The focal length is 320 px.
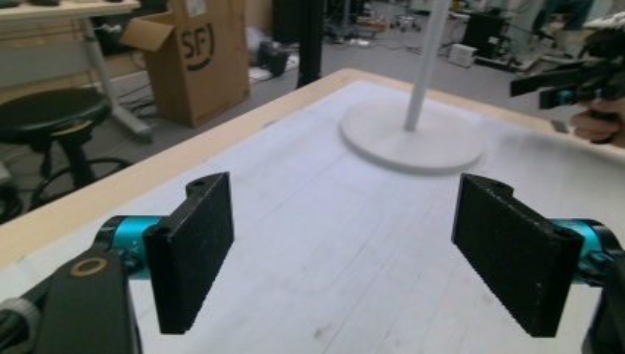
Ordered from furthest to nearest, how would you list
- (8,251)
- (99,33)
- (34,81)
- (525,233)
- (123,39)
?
1. (99,33)
2. (34,81)
3. (123,39)
4. (8,251)
5. (525,233)

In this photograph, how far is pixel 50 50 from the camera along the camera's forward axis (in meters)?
1.531

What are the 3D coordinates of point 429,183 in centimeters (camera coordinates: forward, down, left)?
(39.0, 0.8, -14.3)

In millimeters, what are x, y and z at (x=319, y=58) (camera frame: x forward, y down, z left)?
(1447, -538, -29)

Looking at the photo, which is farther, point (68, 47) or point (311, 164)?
point (68, 47)

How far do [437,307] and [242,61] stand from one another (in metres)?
1.915

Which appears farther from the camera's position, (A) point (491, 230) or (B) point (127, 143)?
(B) point (127, 143)

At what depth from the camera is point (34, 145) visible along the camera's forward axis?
2.903ft

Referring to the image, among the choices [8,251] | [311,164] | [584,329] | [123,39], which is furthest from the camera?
[123,39]

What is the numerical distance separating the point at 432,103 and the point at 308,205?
0.363 m

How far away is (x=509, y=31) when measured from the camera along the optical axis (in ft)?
8.652

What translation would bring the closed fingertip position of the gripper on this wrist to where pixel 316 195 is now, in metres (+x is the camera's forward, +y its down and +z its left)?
(0.248, 0.013, 0.006)

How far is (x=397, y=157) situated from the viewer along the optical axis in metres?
0.412

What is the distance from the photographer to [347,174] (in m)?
0.398

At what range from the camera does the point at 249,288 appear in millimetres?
263

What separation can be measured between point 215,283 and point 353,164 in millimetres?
227

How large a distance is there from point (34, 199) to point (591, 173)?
1508 mm

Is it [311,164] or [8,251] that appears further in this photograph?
[311,164]

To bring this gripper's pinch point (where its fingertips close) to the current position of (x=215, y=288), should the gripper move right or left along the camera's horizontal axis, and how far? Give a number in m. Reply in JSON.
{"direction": "left", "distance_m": 0.089}

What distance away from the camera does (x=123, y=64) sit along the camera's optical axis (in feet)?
7.378

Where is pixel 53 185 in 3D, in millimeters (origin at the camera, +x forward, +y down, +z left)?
(1245, 31, 1016)

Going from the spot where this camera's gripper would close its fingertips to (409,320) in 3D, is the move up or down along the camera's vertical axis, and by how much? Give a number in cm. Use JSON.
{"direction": "down", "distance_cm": 10.4}

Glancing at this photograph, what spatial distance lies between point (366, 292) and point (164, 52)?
5.459ft

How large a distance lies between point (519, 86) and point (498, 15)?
2.715m

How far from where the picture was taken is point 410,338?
236 mm

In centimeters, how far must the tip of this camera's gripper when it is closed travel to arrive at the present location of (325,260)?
18.9

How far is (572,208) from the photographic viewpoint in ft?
1.196
